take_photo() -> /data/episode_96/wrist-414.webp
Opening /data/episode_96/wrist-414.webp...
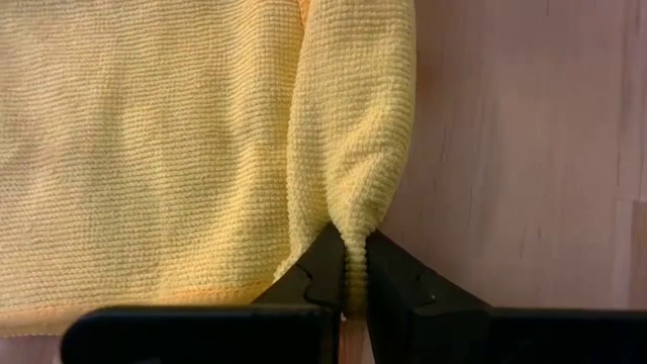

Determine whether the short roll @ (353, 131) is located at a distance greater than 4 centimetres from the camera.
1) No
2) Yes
2
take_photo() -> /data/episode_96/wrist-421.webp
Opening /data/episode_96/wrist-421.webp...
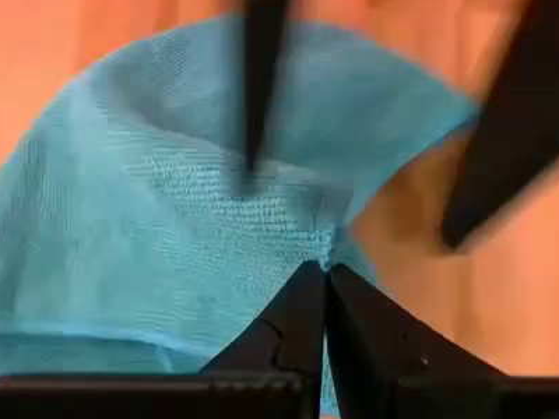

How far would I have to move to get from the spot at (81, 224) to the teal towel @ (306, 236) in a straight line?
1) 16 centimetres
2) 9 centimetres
2
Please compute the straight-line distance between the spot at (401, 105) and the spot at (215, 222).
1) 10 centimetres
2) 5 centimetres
1
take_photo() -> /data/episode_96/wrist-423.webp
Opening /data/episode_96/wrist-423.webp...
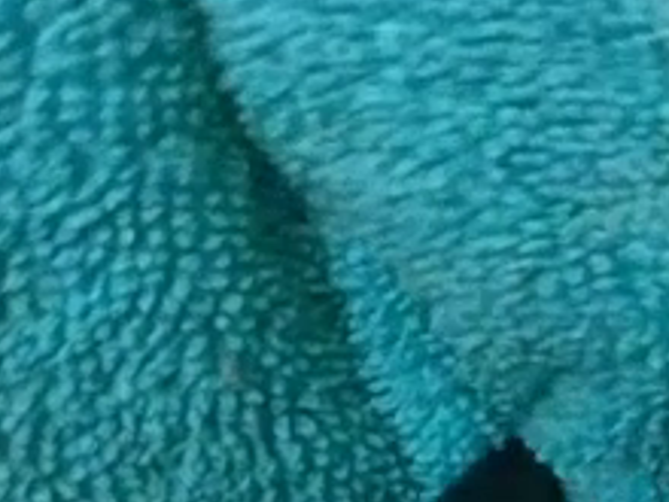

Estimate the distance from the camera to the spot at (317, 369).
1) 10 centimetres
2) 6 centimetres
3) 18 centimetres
1
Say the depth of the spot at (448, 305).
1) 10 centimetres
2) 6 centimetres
1
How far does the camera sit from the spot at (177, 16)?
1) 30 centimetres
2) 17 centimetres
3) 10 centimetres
3
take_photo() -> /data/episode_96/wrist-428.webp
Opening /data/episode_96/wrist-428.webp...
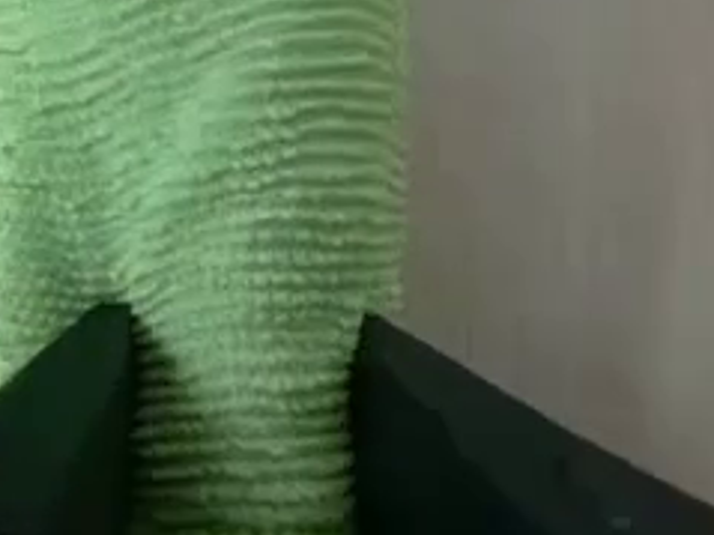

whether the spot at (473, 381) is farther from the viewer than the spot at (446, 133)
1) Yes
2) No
2
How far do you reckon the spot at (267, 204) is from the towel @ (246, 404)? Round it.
2 centimetres
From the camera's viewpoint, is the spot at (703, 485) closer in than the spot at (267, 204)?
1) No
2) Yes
1
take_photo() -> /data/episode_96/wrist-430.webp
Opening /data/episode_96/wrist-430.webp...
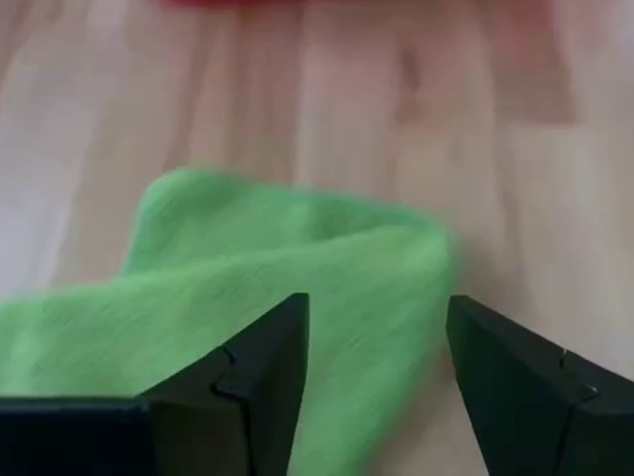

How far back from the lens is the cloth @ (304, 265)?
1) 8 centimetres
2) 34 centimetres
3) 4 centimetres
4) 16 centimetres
4
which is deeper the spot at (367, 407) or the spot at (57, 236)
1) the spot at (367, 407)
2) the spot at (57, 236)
2
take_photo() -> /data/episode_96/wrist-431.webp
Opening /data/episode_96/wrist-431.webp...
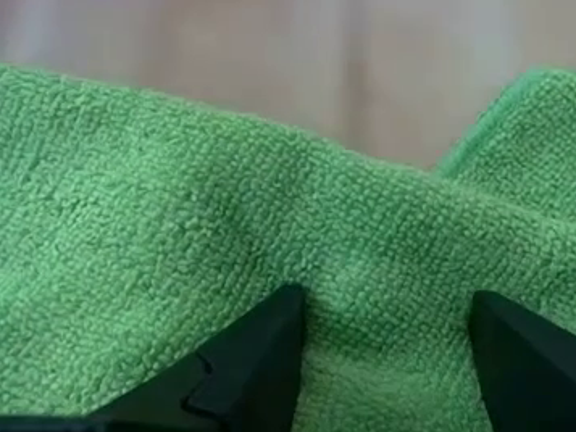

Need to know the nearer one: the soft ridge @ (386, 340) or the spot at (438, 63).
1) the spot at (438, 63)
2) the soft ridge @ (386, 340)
2
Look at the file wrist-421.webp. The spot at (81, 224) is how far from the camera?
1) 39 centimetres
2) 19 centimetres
2
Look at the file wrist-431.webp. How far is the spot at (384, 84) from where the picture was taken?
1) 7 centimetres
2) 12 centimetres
2
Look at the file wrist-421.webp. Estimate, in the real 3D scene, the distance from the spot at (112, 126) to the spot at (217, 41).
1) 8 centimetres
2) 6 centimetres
2
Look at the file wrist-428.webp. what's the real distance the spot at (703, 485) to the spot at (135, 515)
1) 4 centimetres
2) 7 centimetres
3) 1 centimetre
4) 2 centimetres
2
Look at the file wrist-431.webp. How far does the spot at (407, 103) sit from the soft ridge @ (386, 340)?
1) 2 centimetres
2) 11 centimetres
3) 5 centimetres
3
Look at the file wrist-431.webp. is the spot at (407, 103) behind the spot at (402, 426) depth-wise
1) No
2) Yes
2
